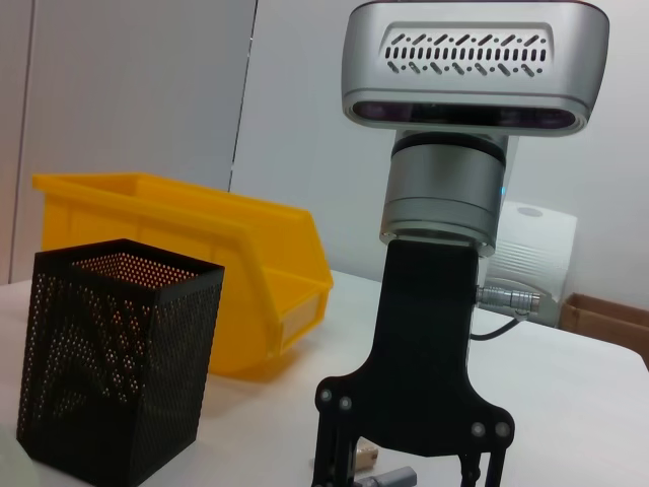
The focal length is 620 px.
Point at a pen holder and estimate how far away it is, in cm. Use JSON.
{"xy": [111, 371], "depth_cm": 30.8}
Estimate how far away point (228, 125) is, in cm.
91.8
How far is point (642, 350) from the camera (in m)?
2.471
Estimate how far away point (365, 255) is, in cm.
91.8
